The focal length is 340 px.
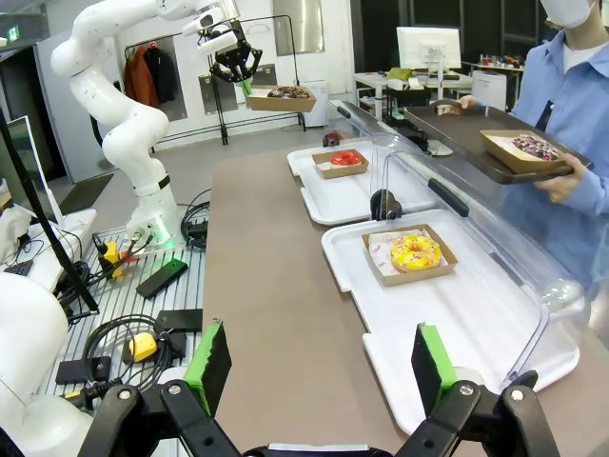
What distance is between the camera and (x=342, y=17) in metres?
3.524

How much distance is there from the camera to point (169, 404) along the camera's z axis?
0.275ft

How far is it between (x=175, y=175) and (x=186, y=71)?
4.707ft

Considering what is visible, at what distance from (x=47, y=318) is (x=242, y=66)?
61.5 centimetres

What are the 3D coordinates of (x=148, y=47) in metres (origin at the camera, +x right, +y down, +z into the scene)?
(-1.821, -2.200, 3.309)

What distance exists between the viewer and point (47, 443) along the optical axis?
0.236 metres

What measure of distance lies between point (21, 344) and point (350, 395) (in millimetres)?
404

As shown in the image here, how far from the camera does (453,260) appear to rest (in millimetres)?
579

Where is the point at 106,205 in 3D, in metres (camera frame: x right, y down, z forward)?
(-1.930, -0.302, 2.955)

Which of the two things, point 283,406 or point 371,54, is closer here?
point 283,406

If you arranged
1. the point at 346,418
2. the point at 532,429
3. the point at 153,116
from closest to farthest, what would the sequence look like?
the point at 532,429 → the point at 346,418 → the point at 153,116

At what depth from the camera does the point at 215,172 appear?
1090 mm

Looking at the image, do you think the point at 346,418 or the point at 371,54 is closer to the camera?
the point at 346,418

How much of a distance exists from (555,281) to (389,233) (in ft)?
1.242

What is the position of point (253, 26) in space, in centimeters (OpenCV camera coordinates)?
(-60.0, -242.6, 345.2)

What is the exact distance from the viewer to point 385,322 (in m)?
0.514

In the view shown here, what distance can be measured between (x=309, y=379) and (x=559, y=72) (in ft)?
2.298

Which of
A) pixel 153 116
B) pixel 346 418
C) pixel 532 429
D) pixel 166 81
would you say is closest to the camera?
pixel 532 429

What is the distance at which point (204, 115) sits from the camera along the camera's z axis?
4015 millimetres

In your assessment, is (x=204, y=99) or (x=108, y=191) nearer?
(x=108, y=191)

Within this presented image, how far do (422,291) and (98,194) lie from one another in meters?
3.600

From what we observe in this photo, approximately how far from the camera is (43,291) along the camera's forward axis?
0.324m

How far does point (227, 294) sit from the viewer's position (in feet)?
2.005
